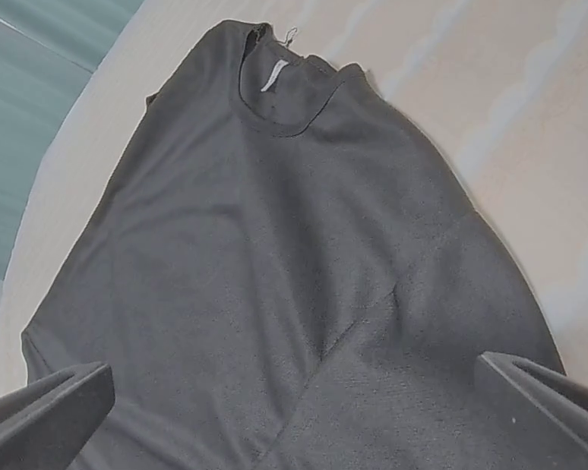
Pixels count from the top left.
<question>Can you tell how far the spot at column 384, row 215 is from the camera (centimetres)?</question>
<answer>~19.5 centimetres.</answer>
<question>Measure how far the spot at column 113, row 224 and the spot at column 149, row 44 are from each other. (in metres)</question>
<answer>~0.478 metres.</answer>
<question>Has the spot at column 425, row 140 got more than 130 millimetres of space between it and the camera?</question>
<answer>Yes.</answer>
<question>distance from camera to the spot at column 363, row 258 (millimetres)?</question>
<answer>~195 millimetres.</answer>
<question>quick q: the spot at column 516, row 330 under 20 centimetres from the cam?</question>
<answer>Yes.</answer>
